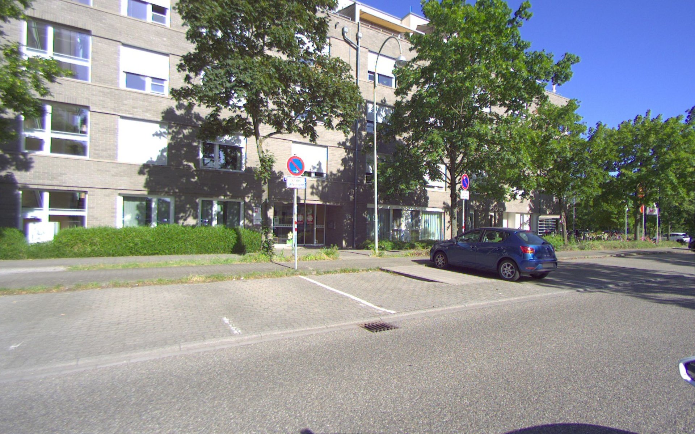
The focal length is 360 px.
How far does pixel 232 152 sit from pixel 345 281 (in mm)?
14346

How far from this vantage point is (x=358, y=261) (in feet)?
38.2

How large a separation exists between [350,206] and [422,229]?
6.01 metres

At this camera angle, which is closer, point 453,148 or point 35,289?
point 35,289

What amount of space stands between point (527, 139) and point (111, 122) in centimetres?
1699

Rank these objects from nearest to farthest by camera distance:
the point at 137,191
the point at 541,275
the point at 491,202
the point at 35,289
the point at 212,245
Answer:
the point at 35,289, the point at 541,275, the point at 212,245, the point at 137,191, the point at 491,202

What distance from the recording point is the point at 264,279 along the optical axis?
28.5 ft

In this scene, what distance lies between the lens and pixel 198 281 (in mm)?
8175

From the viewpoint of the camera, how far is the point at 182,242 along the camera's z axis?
510 inches

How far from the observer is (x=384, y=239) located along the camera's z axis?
59.2 ft

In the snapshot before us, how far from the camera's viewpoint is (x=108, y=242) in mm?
11730

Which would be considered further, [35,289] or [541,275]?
[541,275]

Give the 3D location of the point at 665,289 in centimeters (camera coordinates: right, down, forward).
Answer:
(784, 167, 886)

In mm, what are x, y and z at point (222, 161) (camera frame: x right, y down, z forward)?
(-7203, -3163, 20112)

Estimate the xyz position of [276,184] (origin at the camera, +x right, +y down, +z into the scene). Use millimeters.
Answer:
(-3699, -1694, 17801)

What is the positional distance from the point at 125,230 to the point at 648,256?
76.3 feet

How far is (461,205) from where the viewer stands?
80.9ft

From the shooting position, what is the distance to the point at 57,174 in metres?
13.4

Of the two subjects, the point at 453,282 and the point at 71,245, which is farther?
the point at 71,245

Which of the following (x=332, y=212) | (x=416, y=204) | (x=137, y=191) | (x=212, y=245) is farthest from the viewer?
(x=416, y=204)

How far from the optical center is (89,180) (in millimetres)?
13918

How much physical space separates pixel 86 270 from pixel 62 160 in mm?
7691

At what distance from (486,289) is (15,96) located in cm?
1119
